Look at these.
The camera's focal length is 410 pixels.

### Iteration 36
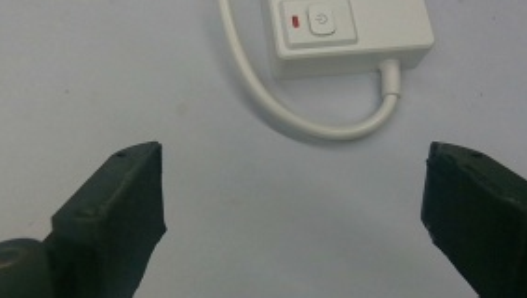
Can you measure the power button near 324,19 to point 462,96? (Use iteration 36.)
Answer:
0.093 metres.

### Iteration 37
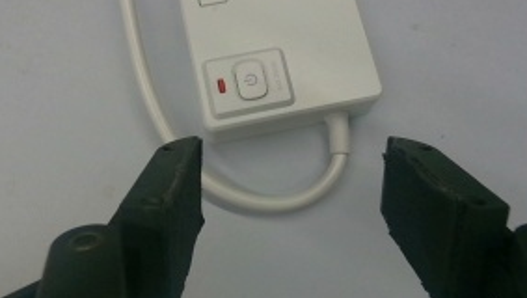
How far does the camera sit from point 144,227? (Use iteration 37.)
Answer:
0.070 metres.
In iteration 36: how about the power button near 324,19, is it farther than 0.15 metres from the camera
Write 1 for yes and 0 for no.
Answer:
1

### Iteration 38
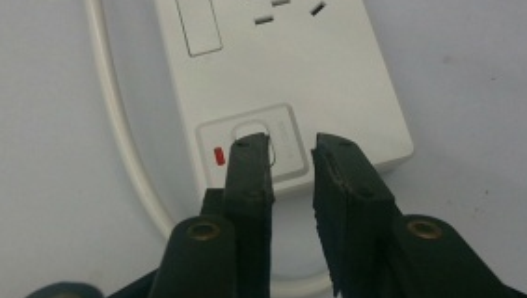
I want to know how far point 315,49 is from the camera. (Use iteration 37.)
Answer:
0.190 metres.

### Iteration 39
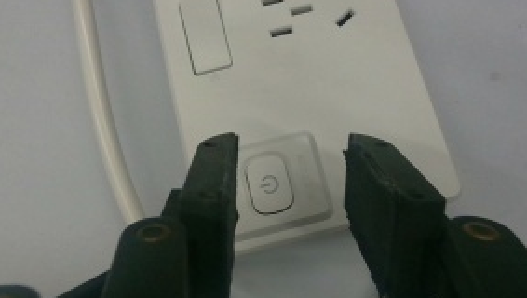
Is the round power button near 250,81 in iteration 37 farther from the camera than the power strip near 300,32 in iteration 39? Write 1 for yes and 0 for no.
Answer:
1
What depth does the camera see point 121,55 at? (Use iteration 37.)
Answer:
0.211 metres.
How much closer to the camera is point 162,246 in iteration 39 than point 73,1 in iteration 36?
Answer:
0.162 metres.
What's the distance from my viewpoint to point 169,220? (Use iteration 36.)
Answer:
0.201 metres.
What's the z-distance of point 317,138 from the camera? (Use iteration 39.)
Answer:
0.132 metres.
